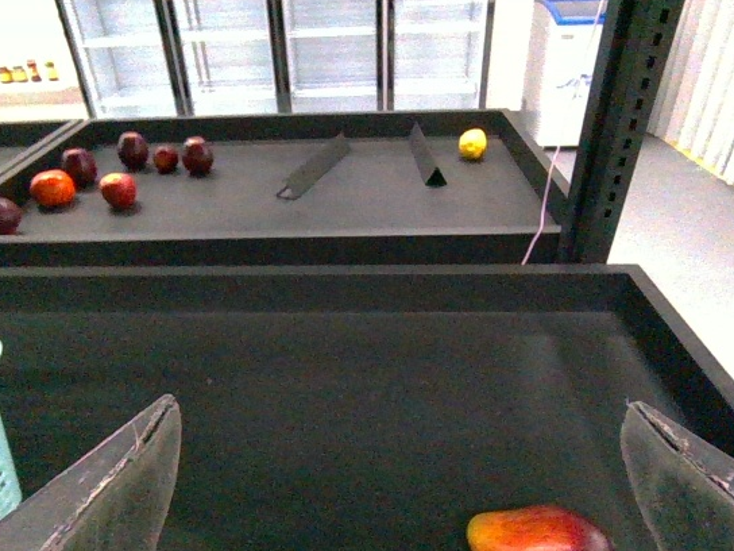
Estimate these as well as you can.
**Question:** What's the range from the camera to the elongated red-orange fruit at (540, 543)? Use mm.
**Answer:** It's about 453 mm away.

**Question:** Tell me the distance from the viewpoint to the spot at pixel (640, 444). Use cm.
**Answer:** The depth is 9.5 cm.

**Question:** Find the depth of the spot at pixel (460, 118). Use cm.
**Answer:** Approximately 157.1 cm.

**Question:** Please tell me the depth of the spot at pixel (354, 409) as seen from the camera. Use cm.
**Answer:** It's about 65.7 cm away.

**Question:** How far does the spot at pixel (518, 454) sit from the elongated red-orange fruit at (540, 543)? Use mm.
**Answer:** Just about 148 mm.

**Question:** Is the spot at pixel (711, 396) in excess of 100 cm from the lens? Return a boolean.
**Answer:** false

